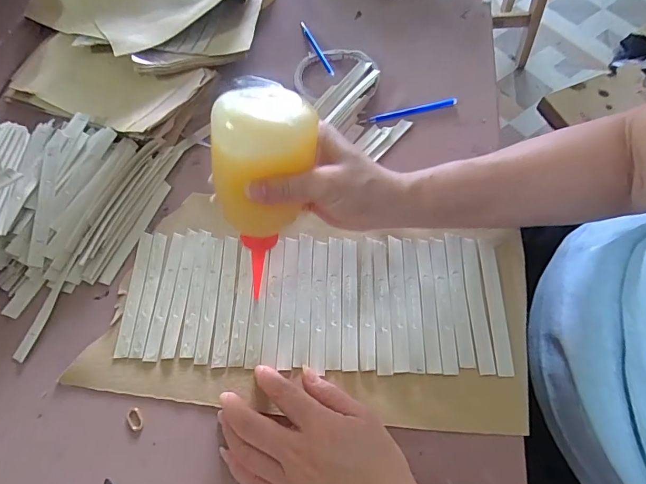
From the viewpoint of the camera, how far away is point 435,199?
1.011 ft

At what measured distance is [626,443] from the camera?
323 mm

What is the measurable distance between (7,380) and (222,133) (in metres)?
0.286

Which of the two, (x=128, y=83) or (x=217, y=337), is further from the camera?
(x=128, y=83)

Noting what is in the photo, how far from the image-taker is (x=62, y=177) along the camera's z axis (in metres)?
0.377

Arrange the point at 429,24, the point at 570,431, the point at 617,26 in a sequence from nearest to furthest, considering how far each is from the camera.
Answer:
the point at 570,431 < the point at 429,24 < the point at 617,26

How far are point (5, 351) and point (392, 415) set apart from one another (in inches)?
13.00

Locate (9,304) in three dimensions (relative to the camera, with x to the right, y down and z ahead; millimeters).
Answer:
(-281, 56, 357)

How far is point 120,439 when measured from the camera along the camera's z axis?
321 mm

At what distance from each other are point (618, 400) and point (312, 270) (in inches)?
10.04

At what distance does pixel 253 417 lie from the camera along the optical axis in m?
0.288

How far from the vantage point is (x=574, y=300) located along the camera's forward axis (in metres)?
0.377

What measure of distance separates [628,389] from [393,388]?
0.570 ft

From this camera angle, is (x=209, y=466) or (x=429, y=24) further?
(x=429, y=24)

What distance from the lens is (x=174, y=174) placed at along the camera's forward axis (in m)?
0.419

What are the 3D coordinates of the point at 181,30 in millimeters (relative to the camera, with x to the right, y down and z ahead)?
(-156, -233, 441)

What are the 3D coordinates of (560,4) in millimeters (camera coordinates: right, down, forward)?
(786, -787, 1379)

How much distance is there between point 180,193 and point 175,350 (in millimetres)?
157

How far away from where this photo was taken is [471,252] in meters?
0.375

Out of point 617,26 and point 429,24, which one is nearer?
point 429,24

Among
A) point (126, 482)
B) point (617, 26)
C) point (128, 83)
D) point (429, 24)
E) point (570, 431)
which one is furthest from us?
point (617, 26)

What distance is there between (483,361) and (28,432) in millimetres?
368

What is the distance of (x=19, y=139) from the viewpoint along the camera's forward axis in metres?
0.373
